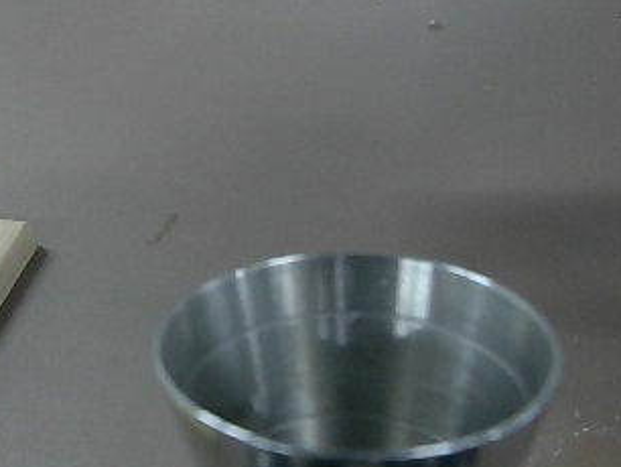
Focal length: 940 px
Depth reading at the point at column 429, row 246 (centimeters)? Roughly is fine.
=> Close to 42 cm.
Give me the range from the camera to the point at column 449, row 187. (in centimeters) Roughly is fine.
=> Estimated at 45 cm.
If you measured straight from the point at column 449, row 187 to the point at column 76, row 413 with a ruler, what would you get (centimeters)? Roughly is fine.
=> It comes to 20 cm.
